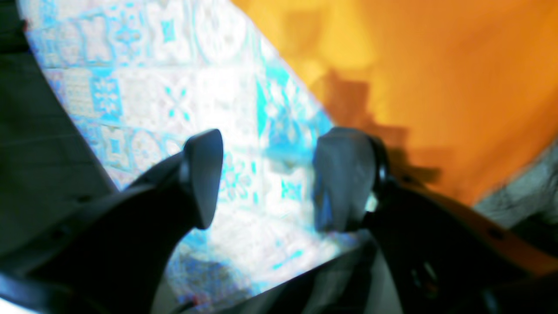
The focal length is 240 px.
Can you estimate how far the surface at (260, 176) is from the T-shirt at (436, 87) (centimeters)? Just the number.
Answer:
20.4
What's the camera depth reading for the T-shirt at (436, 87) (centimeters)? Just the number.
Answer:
19.3
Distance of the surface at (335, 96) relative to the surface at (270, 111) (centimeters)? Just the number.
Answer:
7.7
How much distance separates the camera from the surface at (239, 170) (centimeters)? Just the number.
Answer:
31.4
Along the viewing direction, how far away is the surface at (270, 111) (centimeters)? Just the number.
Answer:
27.3
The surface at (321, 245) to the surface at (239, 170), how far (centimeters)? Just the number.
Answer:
13.9
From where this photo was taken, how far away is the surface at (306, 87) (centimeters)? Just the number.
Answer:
24.7
